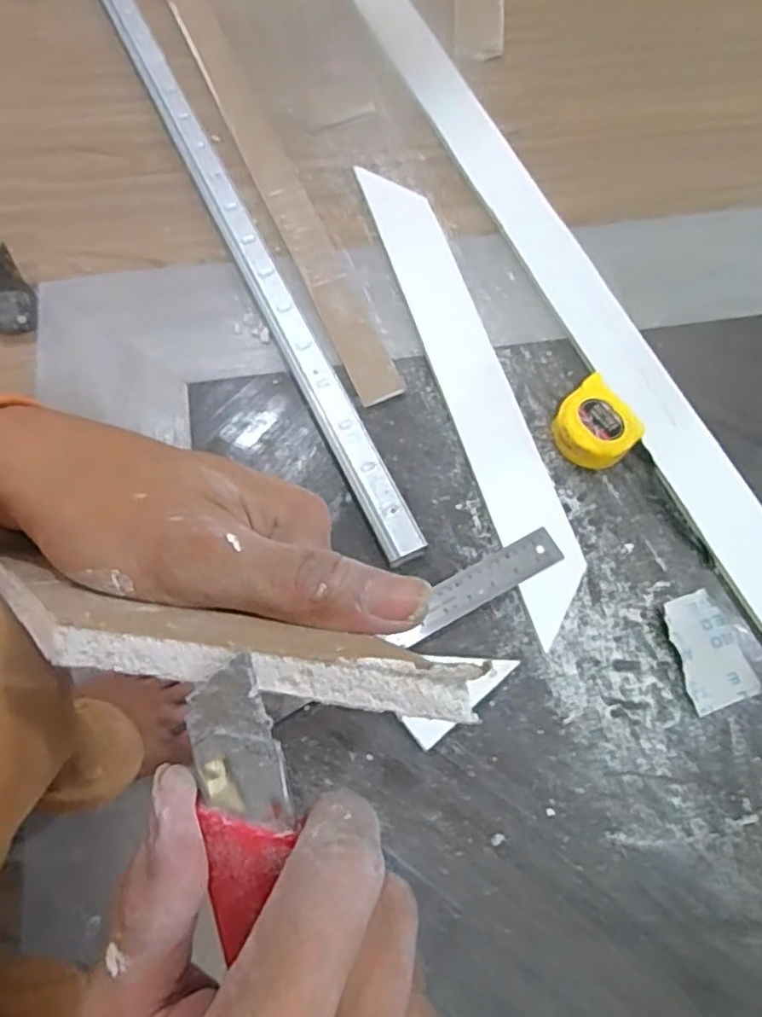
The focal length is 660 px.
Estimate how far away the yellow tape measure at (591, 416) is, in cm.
67.1
